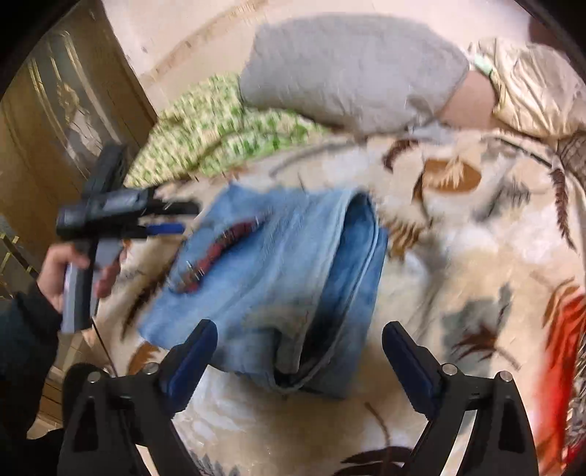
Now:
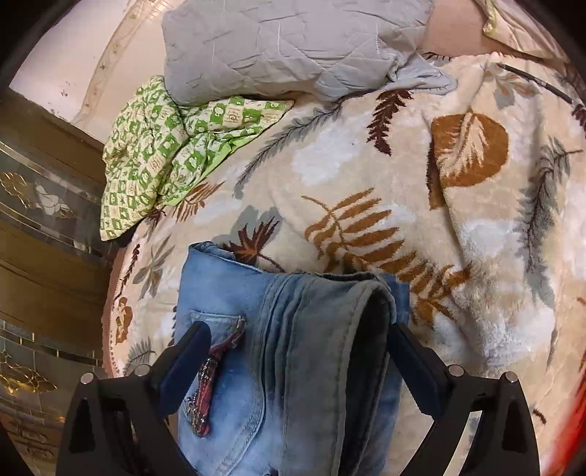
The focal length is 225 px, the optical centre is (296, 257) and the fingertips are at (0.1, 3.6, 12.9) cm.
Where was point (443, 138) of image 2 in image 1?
[432, 169]
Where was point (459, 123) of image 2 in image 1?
[445, 163]
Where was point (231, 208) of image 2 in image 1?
[264, 185]
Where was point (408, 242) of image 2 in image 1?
[393, 214]
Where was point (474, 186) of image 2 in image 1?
[445, 196]
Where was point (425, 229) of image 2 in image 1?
[406, 210]
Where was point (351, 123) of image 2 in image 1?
[371, 152]
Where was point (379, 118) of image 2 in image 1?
[391, 152]
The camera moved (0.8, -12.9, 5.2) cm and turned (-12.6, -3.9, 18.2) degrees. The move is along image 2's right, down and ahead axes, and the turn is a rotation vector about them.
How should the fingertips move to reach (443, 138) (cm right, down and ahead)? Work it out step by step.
In image 1: (432, 169)
Lens distortion: too large to triangulate
Depth by eye ≈ 17.7 cm
Right of the camera ≈ 15.7 cm
Down from the camera ≈ -12.7 cm
Offset = (right, down, depth) - fingertips = (15.7, -12.7, 17.7) - (0.1, 3.6, 12.9) = (15.6, -16.3, 4.8) cm
If I closed now, would that point be between the fingertips? no
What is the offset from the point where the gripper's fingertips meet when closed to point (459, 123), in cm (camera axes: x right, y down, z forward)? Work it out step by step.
In image 1: (445, 163)
Lens distortion: too large to triangulate
Depth by eye ≈ 17.0 cm
Right of the camera ≈ 18.4 cm
Down from the camera ≈ -15.2 cm
Offset = (right, down, depth) - fingertips = (18.4, -15.2, 17.0) - (0.1, 3.6, 12.9) = (18.3, -18.8, 4.1) cm
If I closed now, would that point be between the fingertips? no
